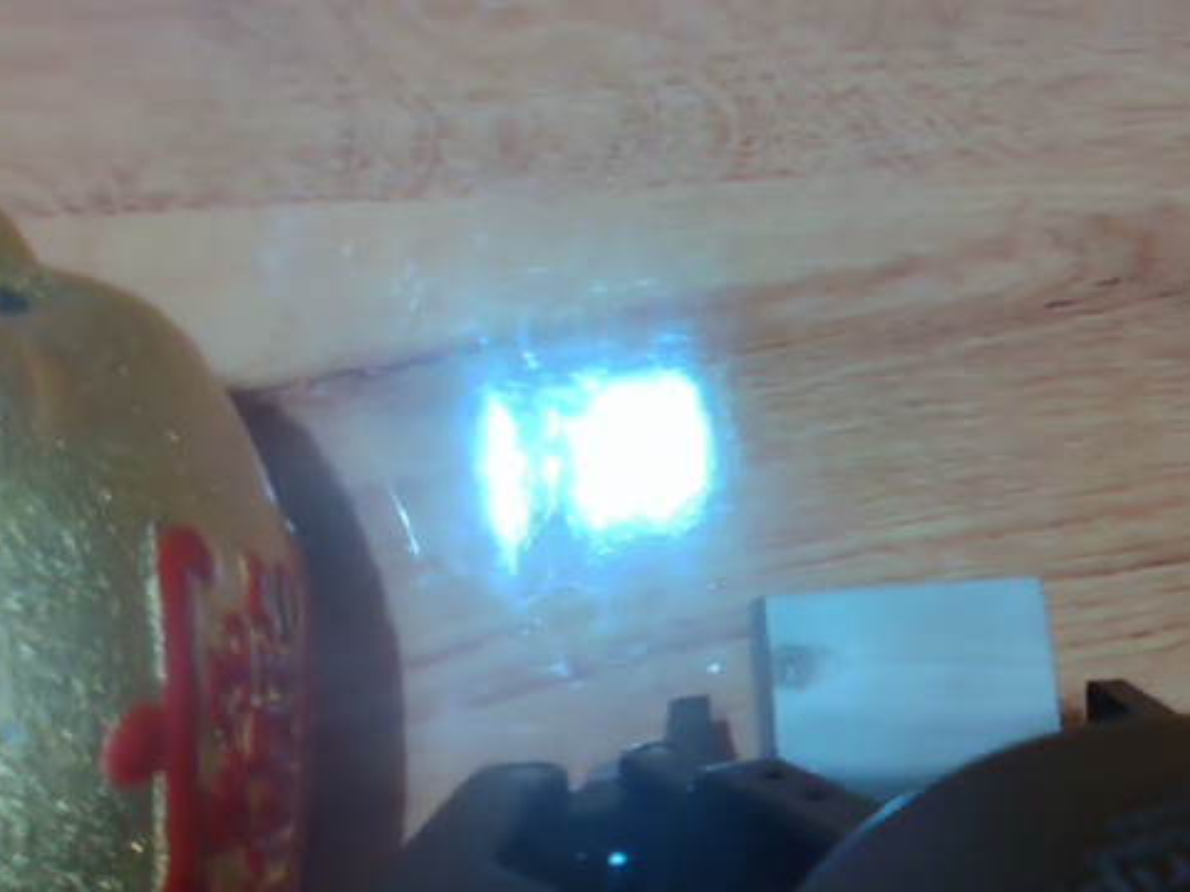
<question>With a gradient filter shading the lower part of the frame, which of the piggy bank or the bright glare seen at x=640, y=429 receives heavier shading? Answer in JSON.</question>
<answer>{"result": "the piggy bank"}</answer>
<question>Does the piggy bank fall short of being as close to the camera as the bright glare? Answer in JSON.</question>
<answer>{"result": "no"}</answer>
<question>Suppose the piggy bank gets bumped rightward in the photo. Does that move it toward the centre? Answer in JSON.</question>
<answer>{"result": "yes"}</answer>
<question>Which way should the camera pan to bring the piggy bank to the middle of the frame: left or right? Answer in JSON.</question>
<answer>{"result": "left"}</answer>
